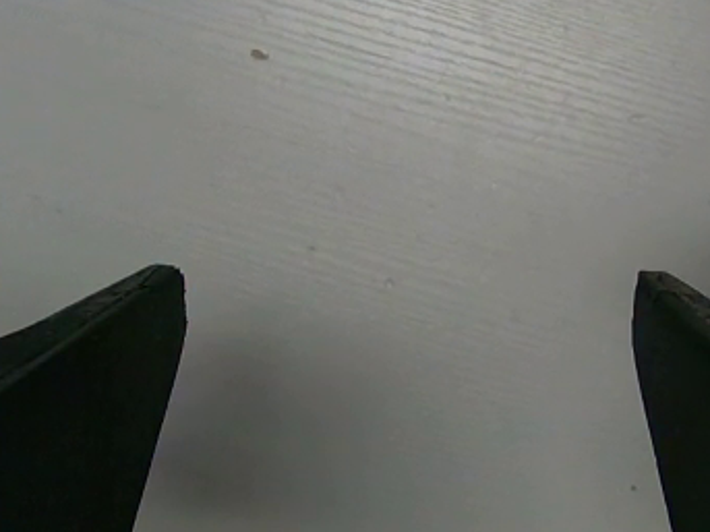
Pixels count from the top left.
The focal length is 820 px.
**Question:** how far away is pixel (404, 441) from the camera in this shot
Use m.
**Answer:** Close to 0.344 m.

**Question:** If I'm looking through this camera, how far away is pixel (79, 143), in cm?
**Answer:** I'd say 32.3 cm.

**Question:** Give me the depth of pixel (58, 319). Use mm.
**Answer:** The camera is 122 mm from pixel (58, 319).

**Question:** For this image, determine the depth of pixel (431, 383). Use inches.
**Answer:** Estimated at 13.4 in.

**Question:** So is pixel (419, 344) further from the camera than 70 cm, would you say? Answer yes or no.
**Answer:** No.

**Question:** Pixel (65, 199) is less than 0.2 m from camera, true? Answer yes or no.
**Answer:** No.

